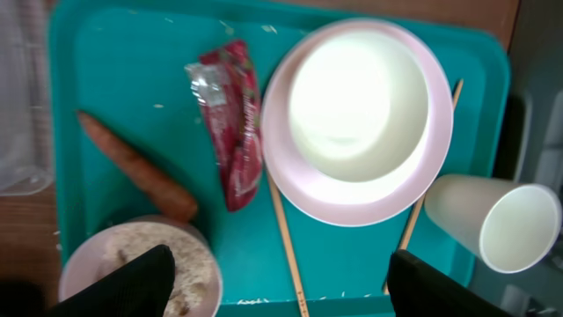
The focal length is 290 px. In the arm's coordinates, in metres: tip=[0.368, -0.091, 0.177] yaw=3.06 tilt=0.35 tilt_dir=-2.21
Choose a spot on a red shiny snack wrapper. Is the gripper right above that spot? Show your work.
Red shiny snack wrapper: at (225, 91)
Going straight down, the gripper lands at: (247, 171)
Error right in the image ≈ -0.017 m
Error up in the image ≈ 0.067 m
Image right, in the arm's axes = (cos(yaw), sin(yaw)) = (cos(3.06), sin(3.06)) = (-0.997, 0.082)
Image up, in the arm's axes = (-sin(yaw), cos(yaw)) = (-0.082, -0.997)
Move = error right × image right + error up × image up = -0.017 × (-0.997, 0.082) + 0.067 × (-0.082, -0.997) = (0.011, -0.068) m
Target = tip + move = (0.368, -0.091) + (0.011, -0.068) = (0.379, -0.159) m
Distance to move = √(0.011² + (-0.068)²) = 0.069 m
Lined up (within 0.02 m)? 0.069 ≥ 0.02, so no
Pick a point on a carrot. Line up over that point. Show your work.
Carrot: at (174, 202)
Going straight down, the gripper lands at: (247, 171)
Error right in the image ≈ -0.060 m
Error up in the image ≈ -0.025 m
Image right, in the arm's axes = (cos(yaw), sin(yaw)) = (cos(3.06), sin(3.06)) = (-0.997, 0.082)
Image up, in the arm's axes = (-sin(yaw), cos(yaw)) = (-0.082, -0.997)
Move = error right × image right + error up × image up = -0.060 × (-0.997, 0.082) + (-0.025) × (-0.082, -0.997) = (0.062, 0.020) m
Target = tip + move = (0.368, -0.091) + (0.062, 0.020) = (0.430, -0.071) m
Distance to move = √(0.062² + 0.020²) = 0.065 m
Lined up to begin with (within 0.02 m)? 0.065 ≥ 0.02, so no
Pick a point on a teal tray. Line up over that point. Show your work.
Teal tray: at (126, 42)
Going straight down, the gripper lands at: (247, 171)
Error right in the image ≈ -0.096 m
Error up in the image ≈ 0.106 m
Image right, in the arm's axes = (cos(yaw), sin(yaw)) = (cos(3.06), sin(3.06)) = (-0.997, 0.082)
Image up, in the arm's axes = (-sin(yaw), cos(yaw)) = (-0.082, -0.997)
Move = error right × image right + error up × image up = -0.096 × (-0.997, 0.082) + 0.106 × (-0.082, -0.997) = (0.087, -0.114) m
Target = tip + move = (0.368, -0.091) + (0.087, -0.114) = (0.455, -0.205) m
Distance to move = √(0.087² + (-0.114)²) = 0.143 m
Lined up to begin with (within 0.02 m)? 0.143 ≥ 0.02, so no
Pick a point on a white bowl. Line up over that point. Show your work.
White bowl: at (358, 92)
Going straight down, the gripper lands at: (247, 171)
Error right in the image ≈ 0.103 m
Error up in the image ≈ 0.068 m
Image right, in the arm's axes = (cos(yaw), sin(yaw)) = (cos(3.06), sin(3.06)) = (-0.997, 0.082)
Image up, in the arm's axes = (-sin(yaw), cos(yaw)) = (-0.082, -0.997)
Move = error right × image right + error up × image up = 0.103 × (-0.997, 0.082) + 0.068 × (-0.082, -0.997) = (-0.108, -0.059) m
Target = tip + move = (0.368, -0.091) + (-0.108, -0.059) = (0.260, -0.150) m
Distance to move = √((-0.108)² + (-0.059)²) = 0.123 m
Lined up to begin with (within 0.02 m)? 0.123 ≥ 0.02, so no
